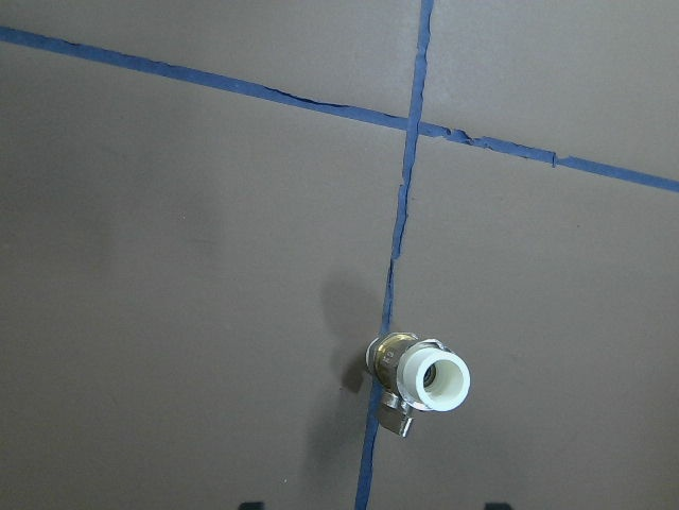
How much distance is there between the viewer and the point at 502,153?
396mm

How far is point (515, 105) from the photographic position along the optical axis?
40.1 centimetres

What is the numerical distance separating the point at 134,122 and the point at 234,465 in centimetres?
24.3

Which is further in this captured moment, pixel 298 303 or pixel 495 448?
pixel 495 448

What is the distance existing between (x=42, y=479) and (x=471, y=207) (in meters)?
0.350

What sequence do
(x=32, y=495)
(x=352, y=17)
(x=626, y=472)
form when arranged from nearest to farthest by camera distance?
(x=32, y=495)
(x=352, y=17)
(x=626, y=472)

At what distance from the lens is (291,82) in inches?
14.22

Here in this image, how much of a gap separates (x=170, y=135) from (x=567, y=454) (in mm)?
386

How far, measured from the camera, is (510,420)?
0.383m

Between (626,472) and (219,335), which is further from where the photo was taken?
(626,472)

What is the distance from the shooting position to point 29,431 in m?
0.310

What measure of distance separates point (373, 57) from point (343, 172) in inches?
3.66

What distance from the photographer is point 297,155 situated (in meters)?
0.359

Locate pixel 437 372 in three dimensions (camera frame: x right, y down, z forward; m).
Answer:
(0.057, 0.067, 0.288)

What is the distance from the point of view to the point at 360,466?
355mm

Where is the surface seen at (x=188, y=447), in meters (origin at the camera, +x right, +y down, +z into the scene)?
(-0.101, 0.127, 0.330)

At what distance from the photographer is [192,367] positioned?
334 mm

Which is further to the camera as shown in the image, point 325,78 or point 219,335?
point 325,78

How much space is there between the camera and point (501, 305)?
0.387 m

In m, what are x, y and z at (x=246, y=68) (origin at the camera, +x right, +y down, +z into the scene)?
(-0.067, -0.136, 0.355)

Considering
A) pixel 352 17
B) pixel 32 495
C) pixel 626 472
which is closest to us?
pixel 32 495

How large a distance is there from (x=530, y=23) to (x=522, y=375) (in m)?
0.288

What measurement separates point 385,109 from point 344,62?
47 millimetres
